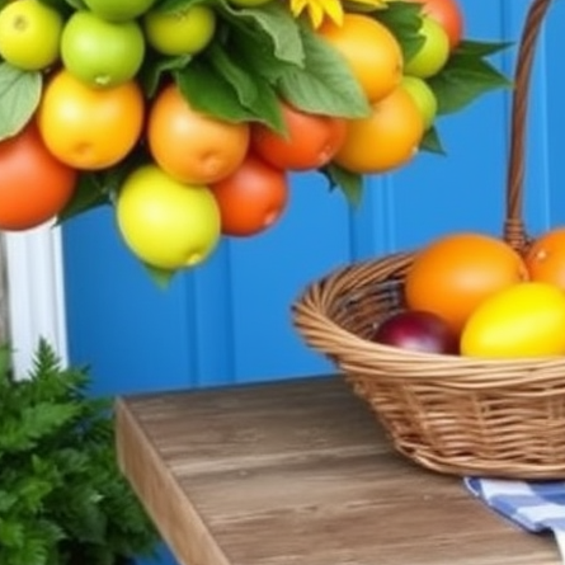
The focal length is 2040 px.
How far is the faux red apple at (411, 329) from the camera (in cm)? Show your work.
Opposite edges: (375, 331), (457, 342)
Actual size ≈ 5.5 cm
Size in pixels = √((457 − 375)² + (342 − 331)²) = 83 px
Depth = focal length × actual size / size in pixels = 2040 × 5.5 / 83 = 135.2 cm
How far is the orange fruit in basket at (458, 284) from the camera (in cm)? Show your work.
Opposite edges: (415, 312), (501, 239)
Actual size ≈ 7.7 cm
Size in pixels = √((501 − 415)² + (312 − 239)²) = 113 px
Depth = focal length × actual size / size in pixels = 2040 × 7.7 / 113 = 139.0 cm
